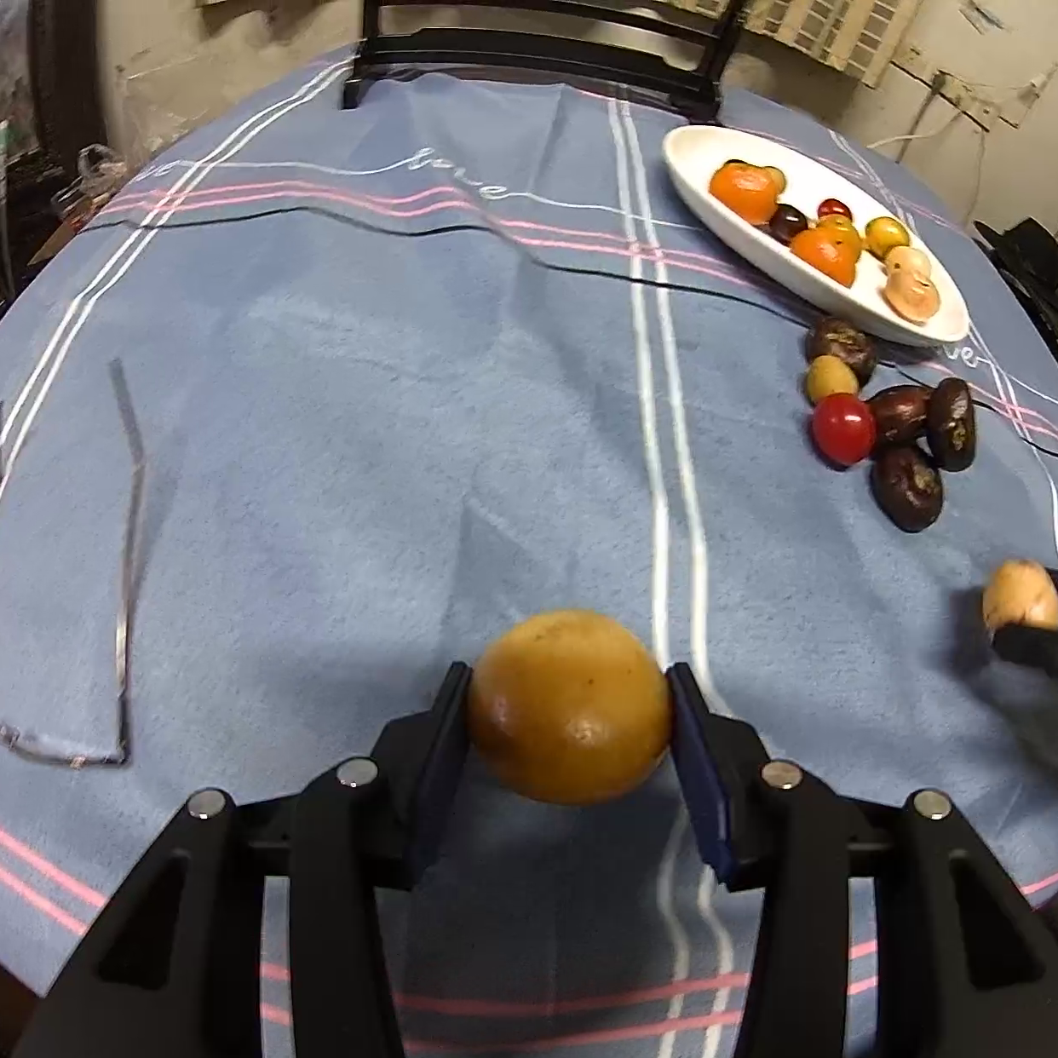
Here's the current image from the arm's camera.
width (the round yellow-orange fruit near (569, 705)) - 4.2 cm.
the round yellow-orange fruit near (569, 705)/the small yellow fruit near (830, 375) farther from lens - The small yellow fruit.
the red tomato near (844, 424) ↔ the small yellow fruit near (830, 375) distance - 3.5 cm.
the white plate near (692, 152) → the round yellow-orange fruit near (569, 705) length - 39.5 cm.
